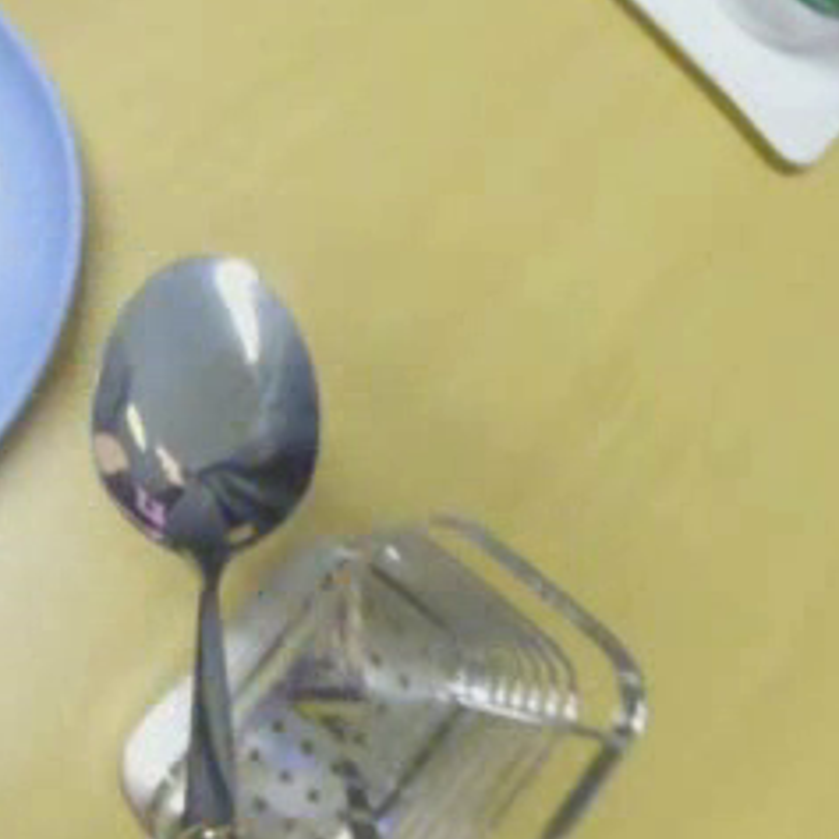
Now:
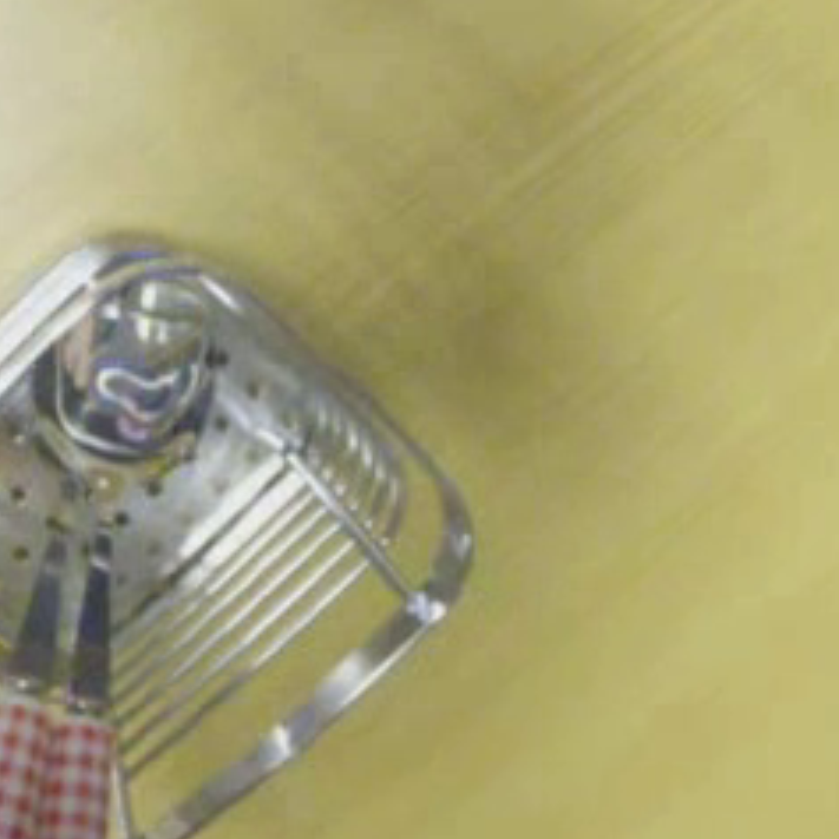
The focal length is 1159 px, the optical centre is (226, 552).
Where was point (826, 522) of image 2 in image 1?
out of view
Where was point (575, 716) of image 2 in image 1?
out of view
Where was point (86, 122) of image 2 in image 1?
hidden
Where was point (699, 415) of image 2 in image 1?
[757, 618]
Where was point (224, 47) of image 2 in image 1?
[365, 388]
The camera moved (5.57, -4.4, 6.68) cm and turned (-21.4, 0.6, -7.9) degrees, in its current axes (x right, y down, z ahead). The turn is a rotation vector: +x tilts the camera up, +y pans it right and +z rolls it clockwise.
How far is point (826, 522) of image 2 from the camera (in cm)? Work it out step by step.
In image 1: out of view, so can't triangulate
Depth ≈ 31.1 cm
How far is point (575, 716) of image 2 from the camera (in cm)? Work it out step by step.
In image 1: out of view, so can't triangulate
Depth ≈ 32.2 cm
